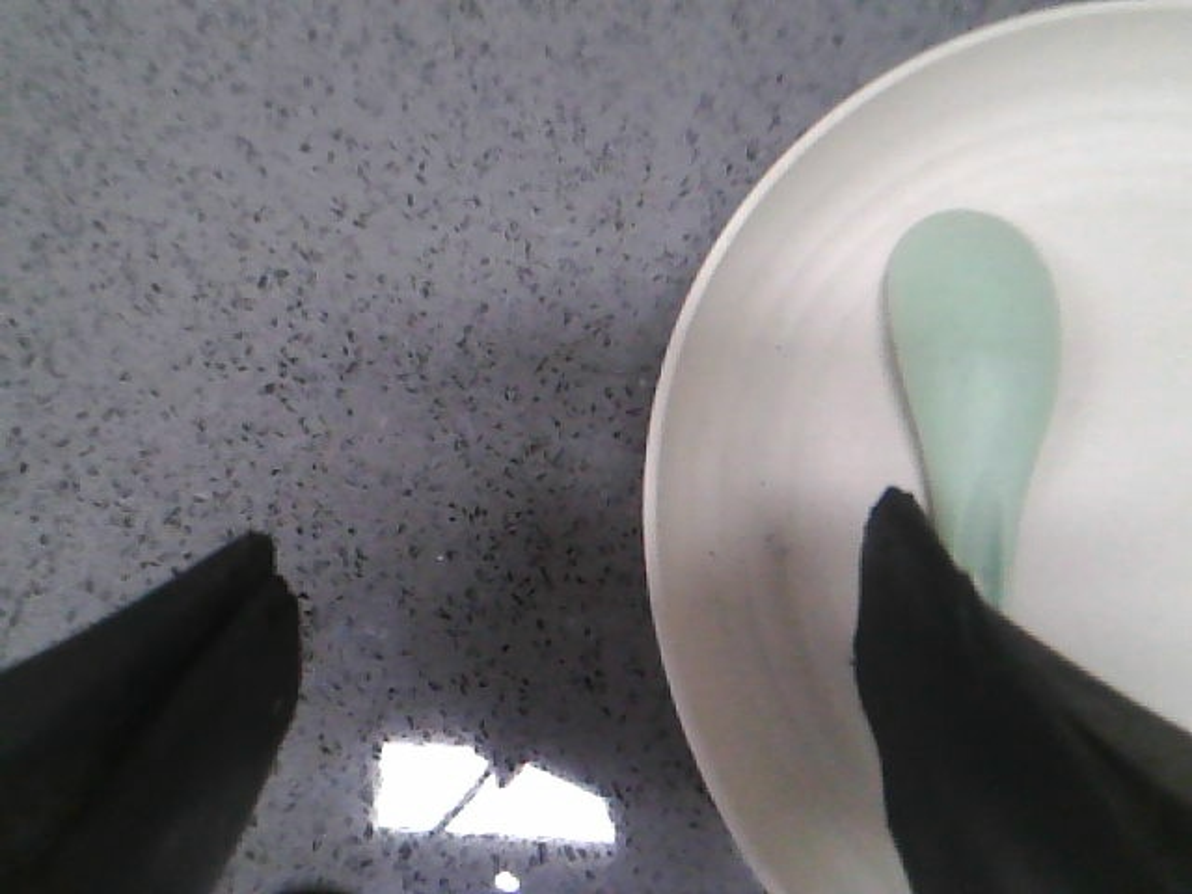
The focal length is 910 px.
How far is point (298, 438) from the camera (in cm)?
22.1
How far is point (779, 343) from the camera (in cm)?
20.9
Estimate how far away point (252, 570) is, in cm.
9.6
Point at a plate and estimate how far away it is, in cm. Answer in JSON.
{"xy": [1049, 120], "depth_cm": 21.4}
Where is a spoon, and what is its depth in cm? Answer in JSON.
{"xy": [971, 293], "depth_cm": 20.0}
